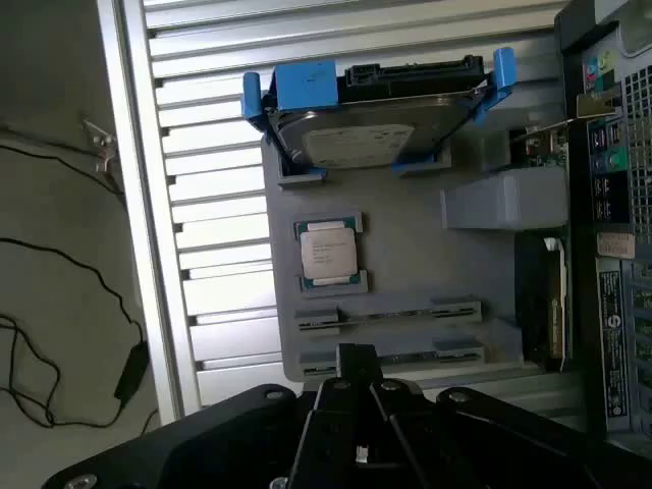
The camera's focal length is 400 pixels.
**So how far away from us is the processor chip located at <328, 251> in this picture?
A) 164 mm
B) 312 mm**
B

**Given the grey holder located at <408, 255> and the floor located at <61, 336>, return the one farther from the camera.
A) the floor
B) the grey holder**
A

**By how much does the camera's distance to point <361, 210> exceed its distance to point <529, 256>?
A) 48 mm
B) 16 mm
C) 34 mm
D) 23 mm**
A

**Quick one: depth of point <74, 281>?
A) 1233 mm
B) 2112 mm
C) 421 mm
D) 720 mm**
A

